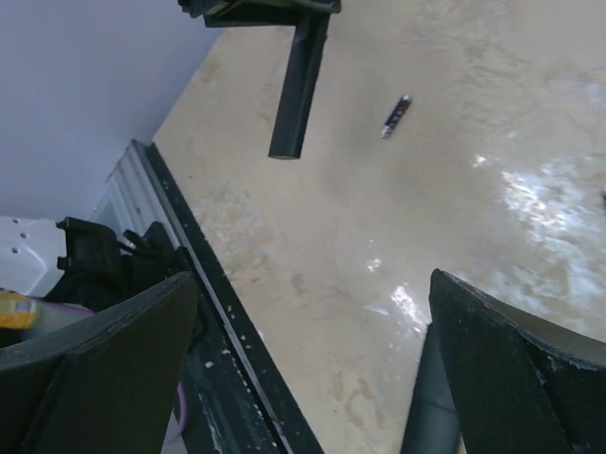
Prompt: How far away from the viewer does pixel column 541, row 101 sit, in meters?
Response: 0.295 m.

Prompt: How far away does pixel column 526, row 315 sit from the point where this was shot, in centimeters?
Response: 9.7 cm.

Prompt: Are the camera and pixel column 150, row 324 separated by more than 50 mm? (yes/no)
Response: Yes.

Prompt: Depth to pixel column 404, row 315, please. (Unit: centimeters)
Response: 32.4 cm.

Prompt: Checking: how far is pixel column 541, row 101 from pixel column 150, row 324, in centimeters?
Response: 31.2 cm.

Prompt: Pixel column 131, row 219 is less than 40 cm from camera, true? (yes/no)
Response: No.

